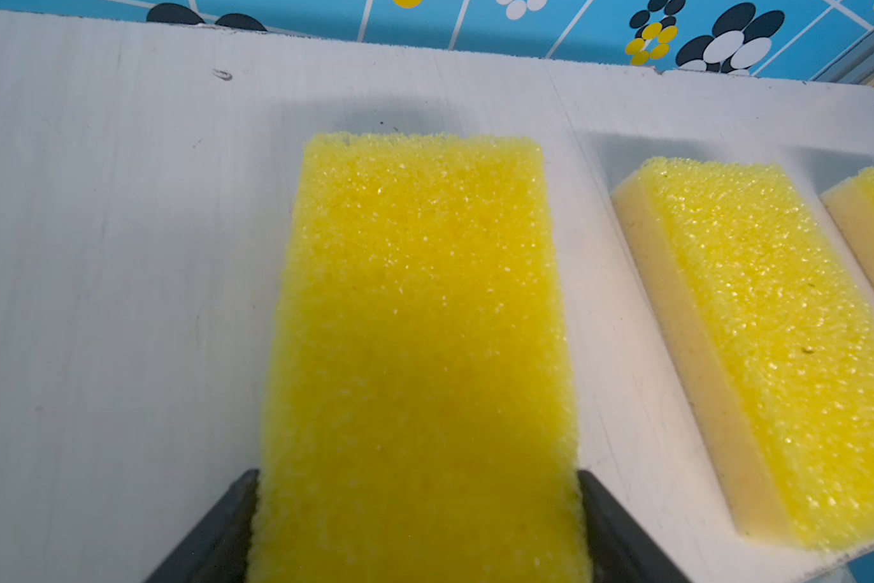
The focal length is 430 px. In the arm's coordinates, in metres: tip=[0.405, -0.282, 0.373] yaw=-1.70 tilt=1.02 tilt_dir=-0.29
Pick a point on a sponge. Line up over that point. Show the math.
Sponge: at (840, 464)
Going straight down, the gripper lands at: (395, 497)
Offset right in the image: about 0.120 m
Offset up in the image: about 0.007 m
Image right, in the arm's axes = (cos(yaw), sin(yaw)) = (cos(-1.70), sin(-1.70)) = (-0.129, -0.992)
Image up, in the arm's axes = (-sin(yaw), cos(yaw)) = (0.992, -0.129)
Move = offset right * image right + offset up * image up = 0.120 * (-0.129, -0.992) + 0.007 * (0.992, -0.129) = (-0.009, -0.120) m
Goal = tip + move = (0.405, -0.282) + (-0.009, -0.120) = (0.396, -0.402) m
Distance to move = sqrt((-0.009)^2 + (-0.120)^2) = 0.120 m
Lined up already (within 0.02 m)? 0.120 >= 0.02, so no
